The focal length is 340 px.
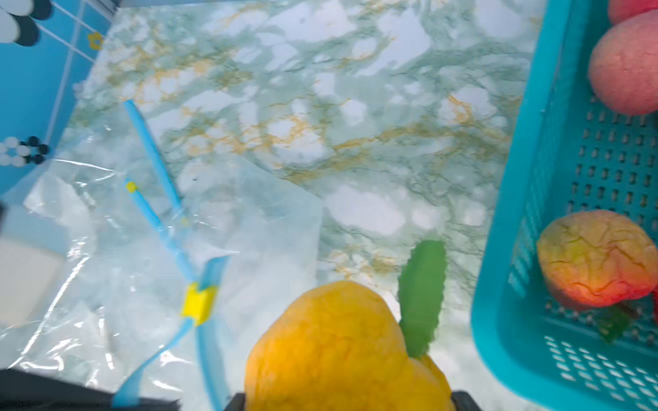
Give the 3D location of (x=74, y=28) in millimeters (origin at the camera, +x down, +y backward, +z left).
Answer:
(-285, -606, 440)

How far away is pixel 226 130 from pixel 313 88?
4.68 inches

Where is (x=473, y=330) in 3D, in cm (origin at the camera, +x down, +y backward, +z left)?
(6.1, -17.1, -7.6)

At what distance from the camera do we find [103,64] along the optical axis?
0.559 m

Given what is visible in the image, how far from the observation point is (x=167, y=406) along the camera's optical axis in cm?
17.7

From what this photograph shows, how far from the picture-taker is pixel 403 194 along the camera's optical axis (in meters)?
0.318

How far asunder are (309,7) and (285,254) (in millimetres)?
297

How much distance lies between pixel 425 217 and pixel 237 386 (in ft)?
0.768

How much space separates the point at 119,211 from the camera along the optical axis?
444mm

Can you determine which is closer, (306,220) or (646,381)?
(646,381)

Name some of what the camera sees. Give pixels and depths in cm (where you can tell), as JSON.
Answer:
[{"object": "teal plastic basket", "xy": [514, 292]}, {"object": "clear blue-zippered plastic bag", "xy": [255, 240]}, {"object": "soft yellow-orange peach", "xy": [338, 344], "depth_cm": 7.9}]

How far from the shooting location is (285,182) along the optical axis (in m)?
0.369

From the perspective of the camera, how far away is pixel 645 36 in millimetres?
222

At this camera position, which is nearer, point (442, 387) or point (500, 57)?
point (442, 387)

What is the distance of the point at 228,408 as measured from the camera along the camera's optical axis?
0.081 meters

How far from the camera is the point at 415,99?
1.128ft

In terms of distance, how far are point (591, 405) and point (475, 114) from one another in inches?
9.41

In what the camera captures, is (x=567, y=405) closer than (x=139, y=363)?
Yes
